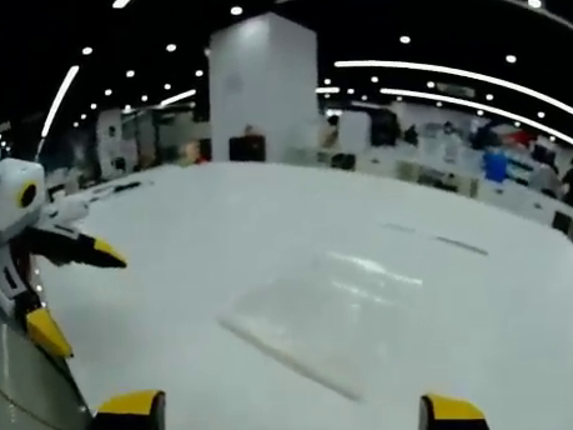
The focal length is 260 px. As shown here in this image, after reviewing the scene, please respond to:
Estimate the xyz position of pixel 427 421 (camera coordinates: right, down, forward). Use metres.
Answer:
(0.051, 0.070, 0.062)

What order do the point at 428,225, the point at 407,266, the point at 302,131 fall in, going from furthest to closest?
the point at 302,131
the point at 428,225
the point at 407,266

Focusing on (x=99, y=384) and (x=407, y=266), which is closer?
(x=99, y=384)

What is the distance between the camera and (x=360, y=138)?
239.8 cm

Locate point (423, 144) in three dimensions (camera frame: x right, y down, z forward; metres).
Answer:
(1.228, -0.697, 2.132)

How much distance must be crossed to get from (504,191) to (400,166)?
3.328 feet

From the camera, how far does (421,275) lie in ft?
1.143

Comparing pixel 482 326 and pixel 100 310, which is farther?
pixel 100 310

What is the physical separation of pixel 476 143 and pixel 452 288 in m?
5.023

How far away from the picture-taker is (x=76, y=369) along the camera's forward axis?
0.169 meters

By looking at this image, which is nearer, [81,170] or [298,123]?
[298,123]

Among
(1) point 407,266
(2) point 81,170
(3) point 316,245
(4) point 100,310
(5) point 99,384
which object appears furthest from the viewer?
(2) point 81,170

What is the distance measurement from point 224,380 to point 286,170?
1093mm

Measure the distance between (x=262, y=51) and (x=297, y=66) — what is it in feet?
1.487

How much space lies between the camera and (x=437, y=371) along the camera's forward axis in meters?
0.182

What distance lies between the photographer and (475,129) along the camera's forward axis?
3.774 meters

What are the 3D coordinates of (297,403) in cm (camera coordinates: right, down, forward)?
(0.9, 14.3, 16.5)

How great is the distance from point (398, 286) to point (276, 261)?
180 millimetres

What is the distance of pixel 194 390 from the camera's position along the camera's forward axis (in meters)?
0.172

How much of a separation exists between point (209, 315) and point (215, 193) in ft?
1.931

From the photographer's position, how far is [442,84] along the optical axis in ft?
11.949

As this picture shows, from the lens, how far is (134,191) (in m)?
0.954

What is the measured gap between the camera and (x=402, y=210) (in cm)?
66.4
